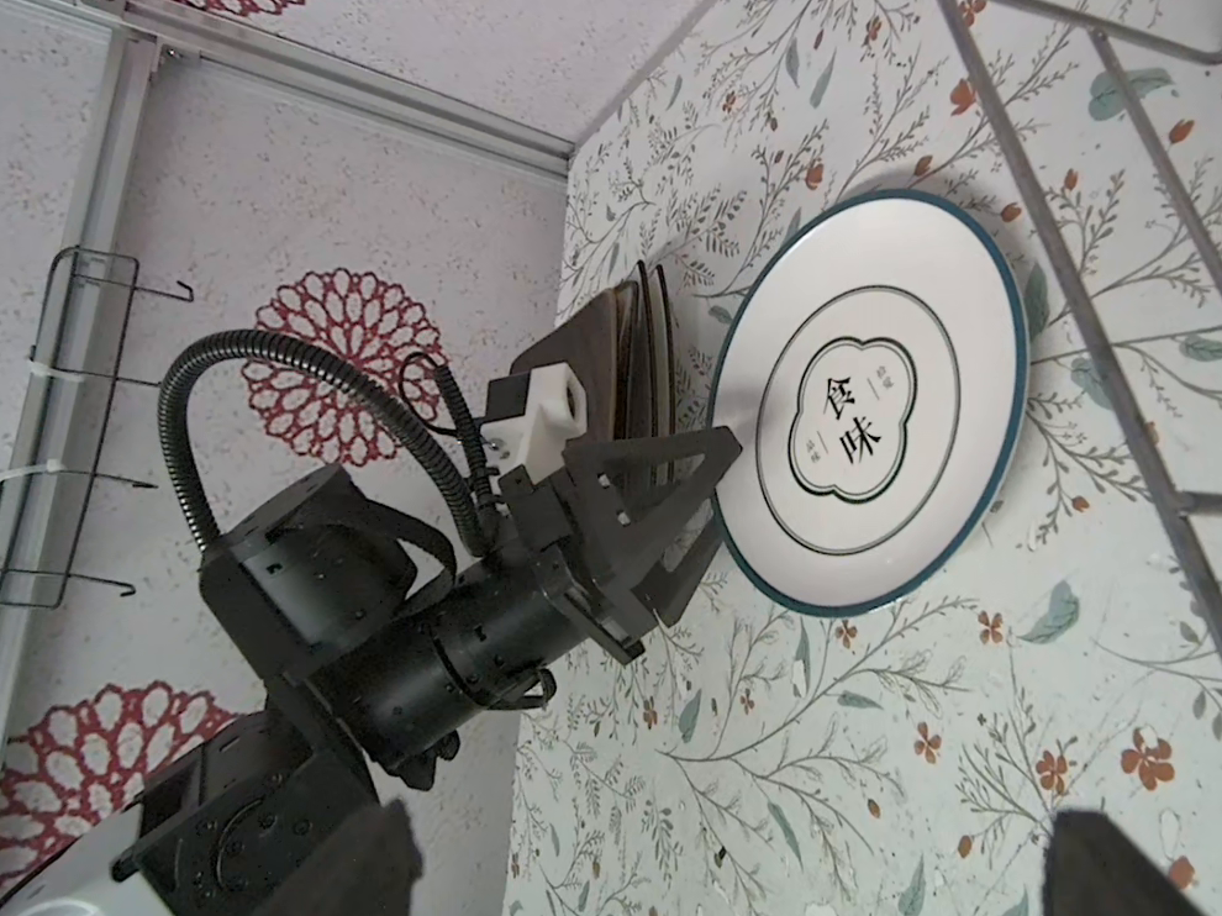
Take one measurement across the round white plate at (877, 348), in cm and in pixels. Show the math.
Actual span ≈ 19.4 cm
Edges: (785, 605), (946, 203)
Apparent span = sqrt((946 - 785)^2 + (605 - 203)^2) = 433 px
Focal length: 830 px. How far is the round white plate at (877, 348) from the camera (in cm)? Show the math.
Distance = focal length * actual span / apparent span = 830 * 19.4 / 433 = 37.2 cm
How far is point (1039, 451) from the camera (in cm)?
30.7
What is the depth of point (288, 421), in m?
0.719
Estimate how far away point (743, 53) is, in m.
0.548
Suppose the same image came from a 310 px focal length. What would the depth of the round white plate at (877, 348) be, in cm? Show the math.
Distance = focal length * actual span / apparent span = 310 * 19.4 / 433 = 13.9 cm
